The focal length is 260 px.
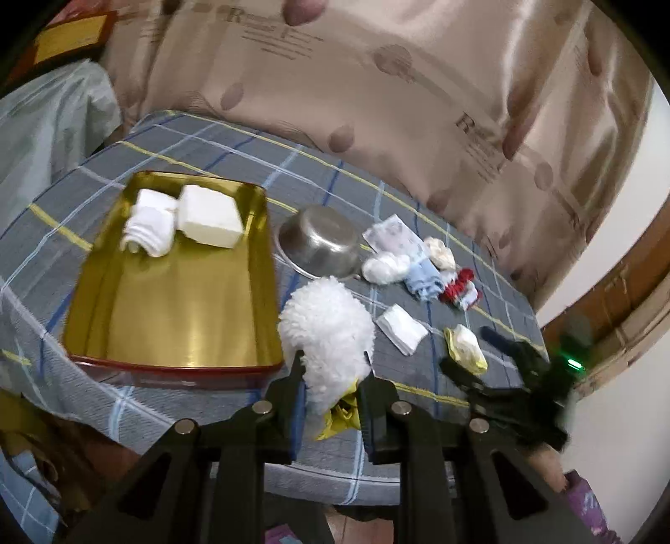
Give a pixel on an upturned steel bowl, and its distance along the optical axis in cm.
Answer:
(320, 241), 30.3 cm

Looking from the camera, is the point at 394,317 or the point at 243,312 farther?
the point at 394,317

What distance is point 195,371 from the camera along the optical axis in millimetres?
158

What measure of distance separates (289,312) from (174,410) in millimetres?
131

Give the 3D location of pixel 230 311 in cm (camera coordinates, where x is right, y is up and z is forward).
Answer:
(-9.6, -2.2, 23.7)

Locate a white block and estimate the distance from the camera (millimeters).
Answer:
(210, 216), 249 millimeters

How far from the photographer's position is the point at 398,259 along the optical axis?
357 mm

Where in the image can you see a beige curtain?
(377, 84)

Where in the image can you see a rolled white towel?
(151, 226)

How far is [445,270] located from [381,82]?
416mm

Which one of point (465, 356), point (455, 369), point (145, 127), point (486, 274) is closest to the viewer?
point (455, 369)

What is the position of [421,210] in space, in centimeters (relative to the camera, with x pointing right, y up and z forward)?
(22.5, 19.2, 58.4)

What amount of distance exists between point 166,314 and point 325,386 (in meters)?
0.181

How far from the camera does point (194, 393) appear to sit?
0.173 meters

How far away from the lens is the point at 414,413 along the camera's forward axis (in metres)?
0.072

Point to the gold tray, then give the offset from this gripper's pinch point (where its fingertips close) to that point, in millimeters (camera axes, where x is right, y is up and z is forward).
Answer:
(168, 327), offset (-145, 1, 66)

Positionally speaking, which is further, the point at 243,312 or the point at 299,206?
the point at 299,206

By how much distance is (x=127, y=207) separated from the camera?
0.698 feet

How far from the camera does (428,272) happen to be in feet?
1.260

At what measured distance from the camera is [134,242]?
203mm

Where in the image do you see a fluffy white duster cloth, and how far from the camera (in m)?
(331,327), 0.119 m

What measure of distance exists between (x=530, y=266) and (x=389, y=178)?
0.570m

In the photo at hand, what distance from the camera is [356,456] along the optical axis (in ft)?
0.640
